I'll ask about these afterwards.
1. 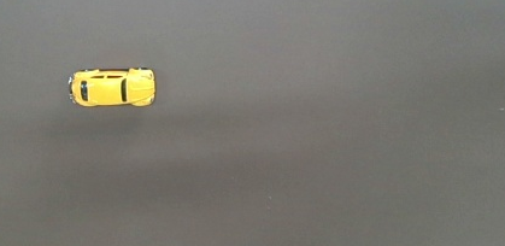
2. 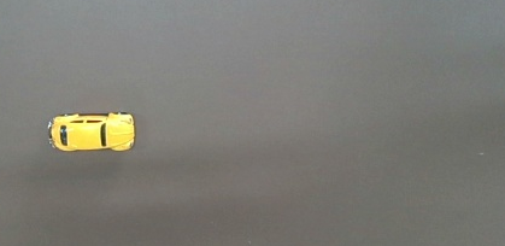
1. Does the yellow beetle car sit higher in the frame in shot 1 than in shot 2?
yes
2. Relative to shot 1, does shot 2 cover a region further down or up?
up
